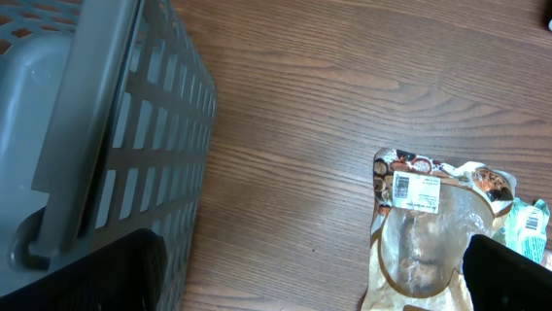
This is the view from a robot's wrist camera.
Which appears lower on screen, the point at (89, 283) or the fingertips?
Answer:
the point at (89, 283)
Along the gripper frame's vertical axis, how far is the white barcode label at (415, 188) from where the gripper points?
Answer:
down by 5.0 inches
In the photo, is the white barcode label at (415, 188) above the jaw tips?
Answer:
yes
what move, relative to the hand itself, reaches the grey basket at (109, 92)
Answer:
left by 2.5 inches, then up by 1.6 inches, then forward by 1.0 inches
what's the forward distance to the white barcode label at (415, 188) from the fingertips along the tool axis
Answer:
8.3 inches
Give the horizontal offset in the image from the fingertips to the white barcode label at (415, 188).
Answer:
right by 4.4 inches
